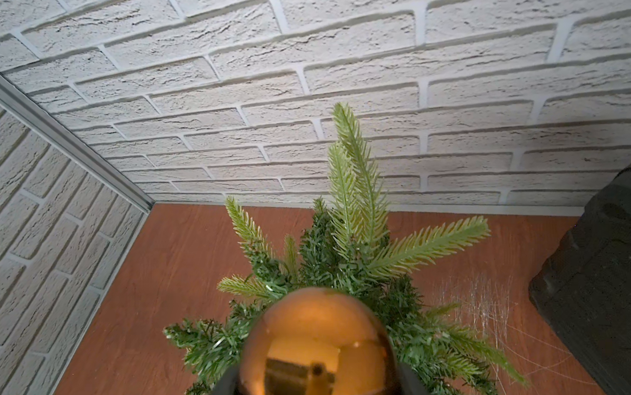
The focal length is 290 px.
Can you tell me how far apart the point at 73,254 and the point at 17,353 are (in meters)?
0.208

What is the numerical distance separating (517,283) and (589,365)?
0.410 ft

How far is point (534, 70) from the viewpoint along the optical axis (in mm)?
342

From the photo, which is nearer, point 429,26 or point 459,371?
point 459,371

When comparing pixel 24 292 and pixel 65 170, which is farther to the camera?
pixel 65 170

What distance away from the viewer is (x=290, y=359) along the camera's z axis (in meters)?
0.073

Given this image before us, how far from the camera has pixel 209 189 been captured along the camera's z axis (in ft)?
2.443

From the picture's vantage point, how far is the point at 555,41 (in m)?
0.312

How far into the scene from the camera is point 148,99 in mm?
545

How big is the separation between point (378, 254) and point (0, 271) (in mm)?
783

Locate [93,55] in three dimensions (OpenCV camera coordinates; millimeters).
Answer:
(-359, -213, 492)

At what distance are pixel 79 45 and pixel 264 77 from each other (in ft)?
1.000

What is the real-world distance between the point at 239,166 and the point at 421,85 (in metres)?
0.399

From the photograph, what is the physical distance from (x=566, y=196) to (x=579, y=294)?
23.0cm

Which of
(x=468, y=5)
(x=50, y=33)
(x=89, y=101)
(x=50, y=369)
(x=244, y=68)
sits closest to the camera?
(x=468, y=5)

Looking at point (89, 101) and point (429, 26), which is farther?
point (89, 101)

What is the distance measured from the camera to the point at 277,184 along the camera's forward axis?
654 millimetres

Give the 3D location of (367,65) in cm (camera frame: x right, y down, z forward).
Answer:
(6.9, -16.0, 39.3)

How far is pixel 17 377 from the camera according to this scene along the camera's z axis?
60.4cm

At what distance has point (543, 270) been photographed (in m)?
0.358

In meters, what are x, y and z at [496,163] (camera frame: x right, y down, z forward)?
(0.286, -0.049, 0.460)

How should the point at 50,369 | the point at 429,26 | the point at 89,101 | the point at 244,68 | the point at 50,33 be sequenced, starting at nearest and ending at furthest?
the point at 429,26
the point at 244,68
the point at 50,33
the point at 89,101
the point at 50,369

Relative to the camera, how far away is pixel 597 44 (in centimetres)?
30.3
